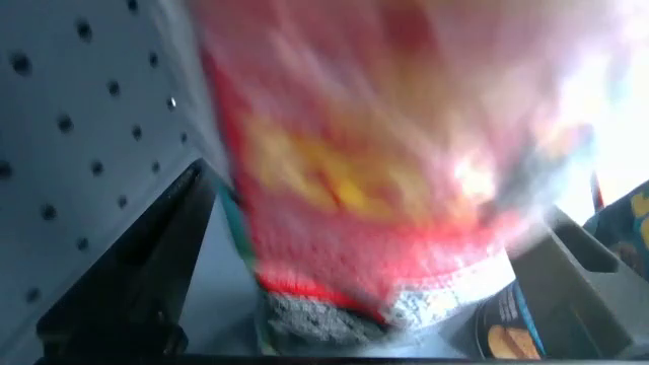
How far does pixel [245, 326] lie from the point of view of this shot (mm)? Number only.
183
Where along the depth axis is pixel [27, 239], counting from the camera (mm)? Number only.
127
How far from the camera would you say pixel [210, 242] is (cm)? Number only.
21.1
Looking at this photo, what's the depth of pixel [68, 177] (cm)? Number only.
13.5
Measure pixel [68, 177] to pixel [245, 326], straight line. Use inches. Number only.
4.4
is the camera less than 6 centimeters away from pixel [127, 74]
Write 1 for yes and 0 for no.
0
